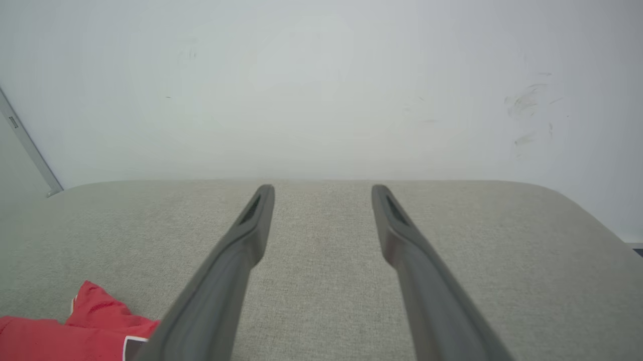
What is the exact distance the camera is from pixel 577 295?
0.234 m

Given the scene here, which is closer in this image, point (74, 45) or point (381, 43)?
point (381, 43)

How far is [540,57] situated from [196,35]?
72.4 centimetres

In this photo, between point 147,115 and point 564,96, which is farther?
point 147,115

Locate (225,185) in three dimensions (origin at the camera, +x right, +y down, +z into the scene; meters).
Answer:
(-0.197, 0.013, 0.504)

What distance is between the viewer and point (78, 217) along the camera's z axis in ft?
1.418

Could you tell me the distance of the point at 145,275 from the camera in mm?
295

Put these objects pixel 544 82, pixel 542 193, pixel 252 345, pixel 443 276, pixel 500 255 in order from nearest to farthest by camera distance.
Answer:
pixel 443 276 → pixel 252 345 → pixel 500 255 → pixel 542 193 → pixel 544 82

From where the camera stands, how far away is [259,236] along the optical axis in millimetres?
83

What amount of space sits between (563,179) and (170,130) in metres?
1.009

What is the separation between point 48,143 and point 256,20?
864 millimetres

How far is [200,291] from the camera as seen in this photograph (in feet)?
0.202

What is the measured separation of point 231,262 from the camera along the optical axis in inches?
2.76

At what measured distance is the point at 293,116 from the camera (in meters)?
0.599

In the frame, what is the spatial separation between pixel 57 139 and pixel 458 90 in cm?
119.4

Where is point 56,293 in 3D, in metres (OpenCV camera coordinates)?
(-0.320, 0.139, 0.277)

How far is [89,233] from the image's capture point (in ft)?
1.249
